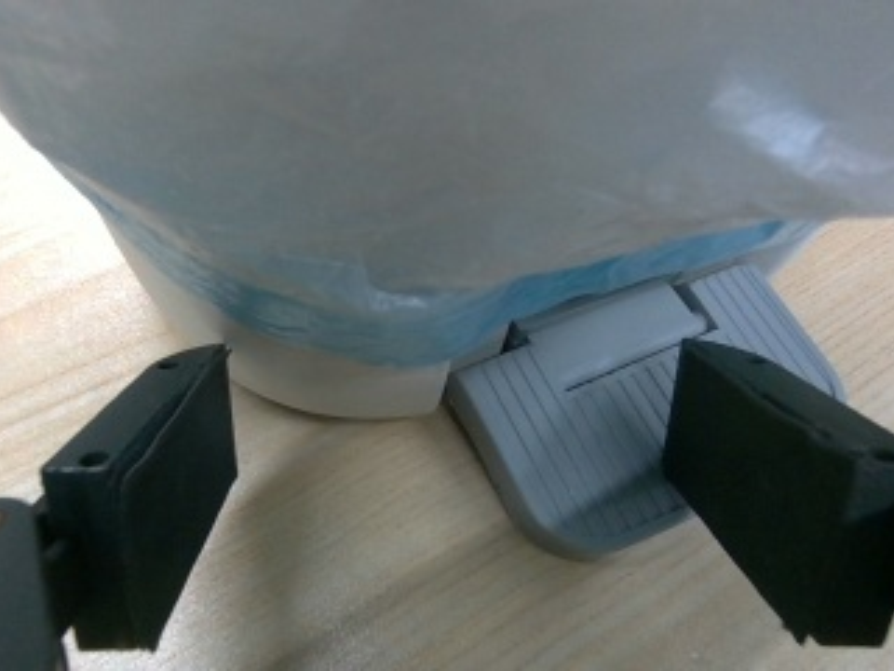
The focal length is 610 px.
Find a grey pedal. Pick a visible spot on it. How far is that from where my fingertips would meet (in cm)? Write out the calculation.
Where the fingertips would meet: pixel (454, 376), depth ≈ 11.4 cm
Grey pedal: pixel (560, 403), depth ≈ 11.0 cm
Ahead = object depth − fingertip depth = 11.0 − 11.4 = -0.4 cm
Right of the fingertips ≈ 1.9 cm
Down from the fingertips ≈ 0.5 cm
Distance = √(ahead² + right² + down²) = √((-0.4)² + 1.9² + 0.5²) = 2.0 cm
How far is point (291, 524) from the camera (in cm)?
11.0
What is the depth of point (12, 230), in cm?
14.9
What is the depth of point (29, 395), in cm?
12.4
